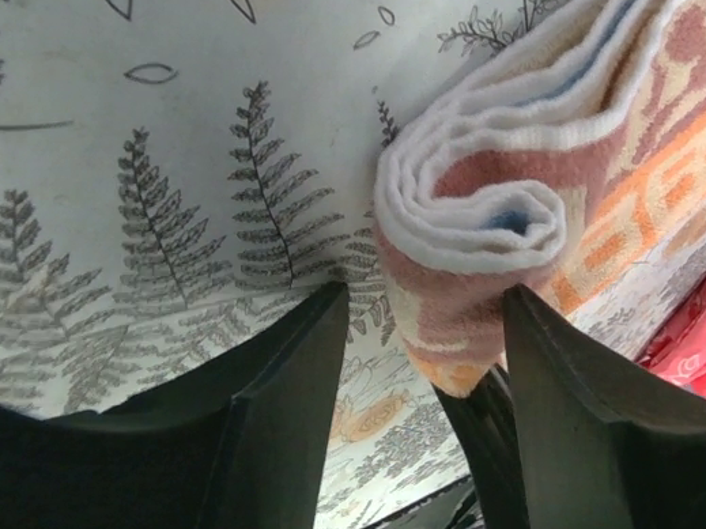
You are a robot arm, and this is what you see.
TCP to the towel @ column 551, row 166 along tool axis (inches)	0.6
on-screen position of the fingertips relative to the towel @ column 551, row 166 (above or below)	below
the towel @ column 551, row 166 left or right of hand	right
